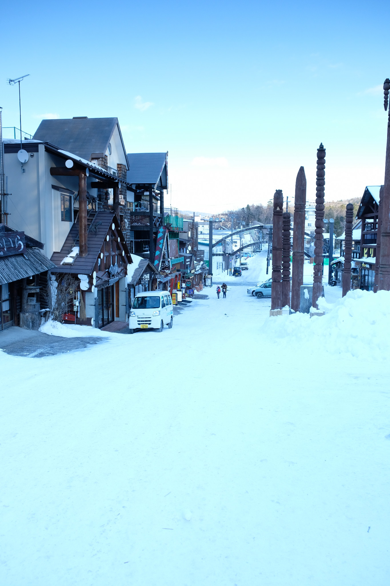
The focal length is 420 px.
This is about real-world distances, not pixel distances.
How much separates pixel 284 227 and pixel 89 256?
1011cm

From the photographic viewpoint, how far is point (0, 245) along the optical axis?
1414 centimetres

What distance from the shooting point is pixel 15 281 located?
1582 cm

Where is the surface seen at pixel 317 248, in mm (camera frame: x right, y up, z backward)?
(4462, 1621, -15398)

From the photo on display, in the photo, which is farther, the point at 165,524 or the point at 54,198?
the point at 54,198

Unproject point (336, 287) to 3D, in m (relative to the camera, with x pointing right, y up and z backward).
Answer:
(17.13, 0.64, -51.22)

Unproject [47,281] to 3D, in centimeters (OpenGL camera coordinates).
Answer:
(-637, 51, -1822)

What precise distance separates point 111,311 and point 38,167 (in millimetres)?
9262

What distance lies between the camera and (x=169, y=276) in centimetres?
3741

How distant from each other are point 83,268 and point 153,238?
52.2ft

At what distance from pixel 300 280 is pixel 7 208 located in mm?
12761

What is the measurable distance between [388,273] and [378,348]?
10.5 feet

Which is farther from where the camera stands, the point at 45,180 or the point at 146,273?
the point at 146,273

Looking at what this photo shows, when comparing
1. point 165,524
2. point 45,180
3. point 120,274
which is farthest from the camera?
point 120,274

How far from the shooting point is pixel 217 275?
74.6 metres

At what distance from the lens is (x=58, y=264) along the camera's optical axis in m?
19.2

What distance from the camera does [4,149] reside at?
18250 mm

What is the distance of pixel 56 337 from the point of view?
633 inches

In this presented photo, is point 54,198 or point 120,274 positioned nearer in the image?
point 54,198

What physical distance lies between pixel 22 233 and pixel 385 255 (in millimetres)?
12360

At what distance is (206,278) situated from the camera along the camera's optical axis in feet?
200

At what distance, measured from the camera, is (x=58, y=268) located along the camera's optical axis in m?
19.0

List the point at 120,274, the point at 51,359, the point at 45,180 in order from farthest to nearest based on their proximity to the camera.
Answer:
1. the point at 120,274
2. the point at 45,180
3. the point at 51,359
